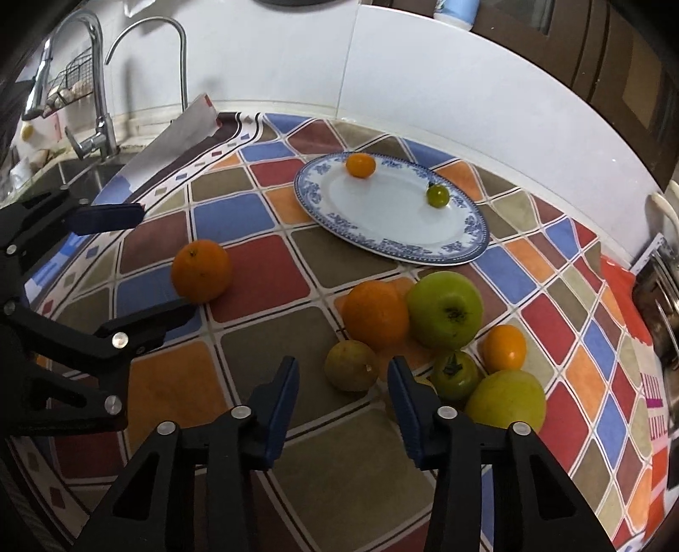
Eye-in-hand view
farther of point (565, 330) and point (151, 311): Point (565, 330)
distance point (388, 491) to point (565, 330): 24cm
point (226, 491) observed depth: 4cm
deeper object, point (330, 176) vs point (284, 331): Point (330, 176)
